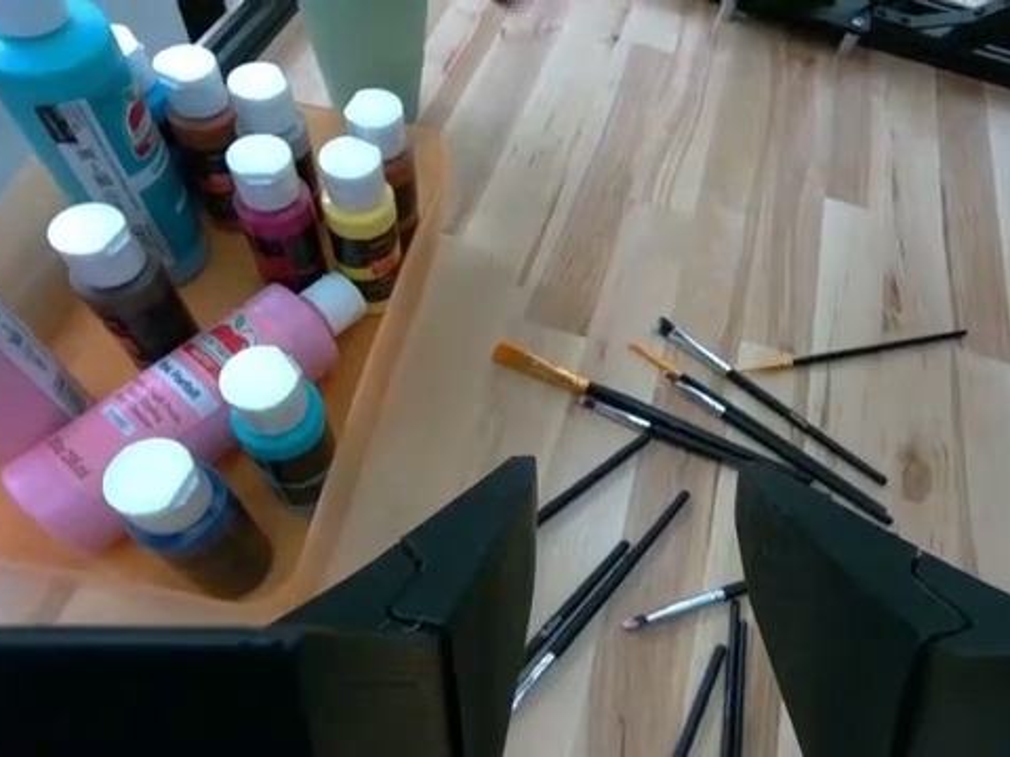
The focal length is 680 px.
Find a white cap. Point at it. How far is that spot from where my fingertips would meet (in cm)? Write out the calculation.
Where the fingertips would meet: pixel (642, 503), depth ≈ 11.0 cm
White cap: pixel (156, 484), depth ≈ 21.6 cm
Forward = object depth - fingertip depth = 21.6 - 11.0 = 10.6 cm
Right of the fingertips ≈ -14.5 cm
Down from the fingertips ≈ 1.3 cm
Straight-line distance = sqrt(forward^2 + right^2 + down^2) = sqrt(10.6^2 + (-14.5)^2 + 1.3^2) = 18.0 cm
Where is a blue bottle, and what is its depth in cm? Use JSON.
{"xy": [38, 43], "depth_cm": 25.2}
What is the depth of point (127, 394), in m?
0.282
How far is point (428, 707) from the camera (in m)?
0.055
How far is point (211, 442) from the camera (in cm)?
29.3
